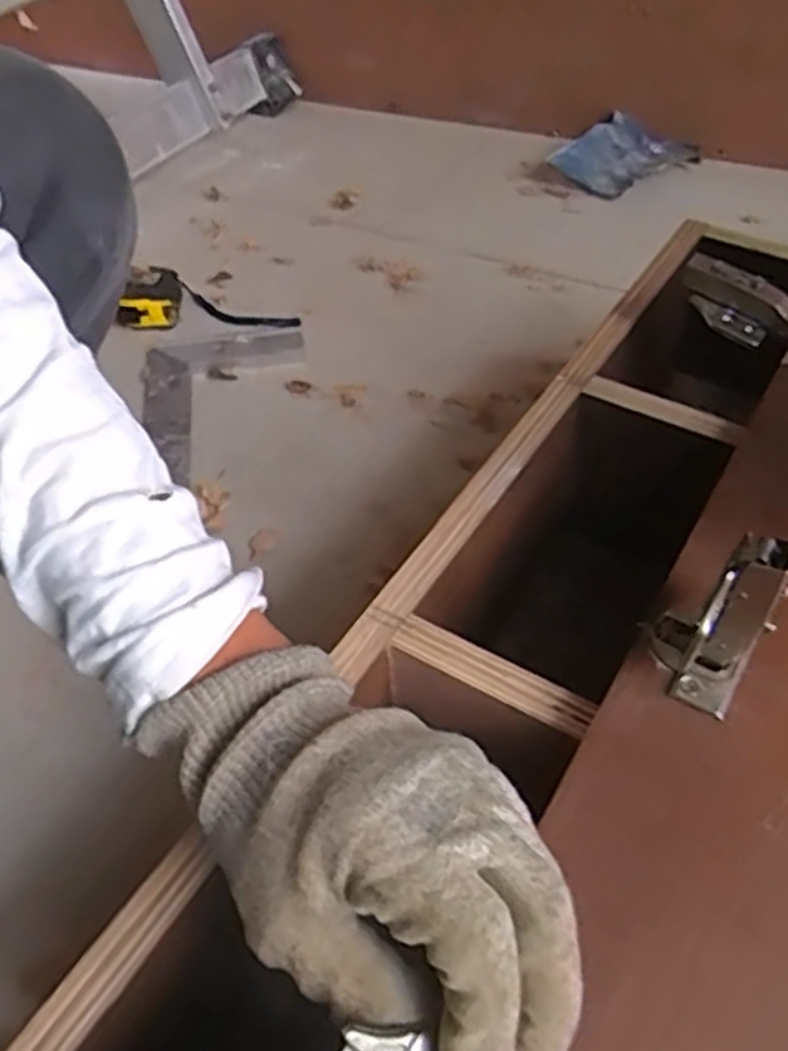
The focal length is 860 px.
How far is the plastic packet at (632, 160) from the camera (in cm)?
101.4
